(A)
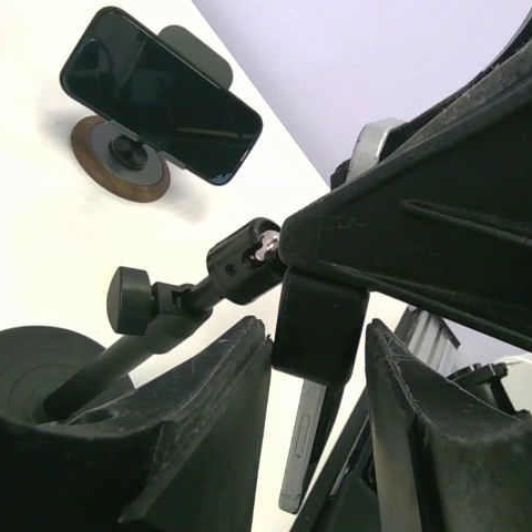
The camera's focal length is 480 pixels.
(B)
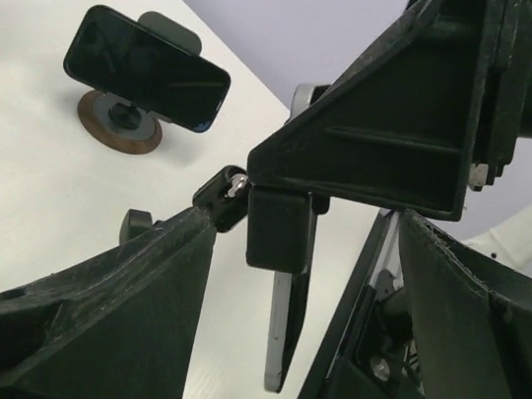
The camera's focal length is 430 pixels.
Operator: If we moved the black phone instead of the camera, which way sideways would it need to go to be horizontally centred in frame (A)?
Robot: Right.
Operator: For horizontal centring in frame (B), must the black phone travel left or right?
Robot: Right.
